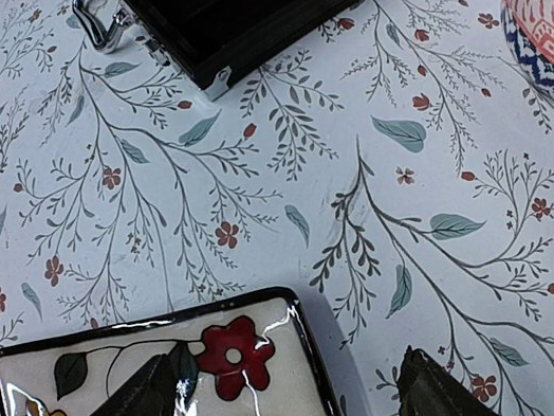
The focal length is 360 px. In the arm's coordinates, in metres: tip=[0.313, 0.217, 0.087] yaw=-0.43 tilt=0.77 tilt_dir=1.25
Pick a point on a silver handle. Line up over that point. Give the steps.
Silver handle: at (104, 39)
Where the gripper would land: (302, 348)
Error right in the picture ~ -0.152 m
Error up in the picture ~ 0.219 m
Picture right, in the arm's axes = (cos(yaw), sin(yaw)) = (cos(-0.43), sin(-0.43)) = (0.909, -0.417)
Picture up, in the arm's axes = (-sin(yaw), cos(yaw)) = (0.417, 0.909)
Move = error right * picture right + error up * picture up = -0.152 * (0.909, -0.417) + 0.219 * (0.417, 0.909) = (-0.047, 0.262) m
Goal = tip + move = (0.313, 0.217) + (-0.047, 0.262) = (0.266, 0.479) m
Length of the move = sqrt((-0.047)**2 + 0.262**2) = 0.266 m
Lined up before moving (within 0.02 m)? 0.266 >= 0.02, so no
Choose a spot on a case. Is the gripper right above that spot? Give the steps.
Case: at (250, 2)
Where the gripper would land: (302, 348)
Error right in the picture ~ -0.027 m
Error up in the picture ~ 0.213 m
Picture right, in the arm's axes = (cos(yaw), sin(yaw)) = (cos(-0.43), sin(-0.43)) = (0.909, -0.417)
Picture up, in the arm's axes = (-sin(yaw), cos(yaw)) = (0.417, 0.909)
Move = error right * picture right + error up * picture up = -0.027 * (0.909, -0.417) + 0.213 * (0.417, 0.909) = (0.064, 0.205) m
Goal = tip + move = (0.313, 0.217) + (0.064, 0.205) = (0.377, 0.422) m
Length of the move = sqrt(0.064**2 + 0.205**2) = 0.215 m
Lined up (within 0.02 m)? 0.215 >= 0.02, so no
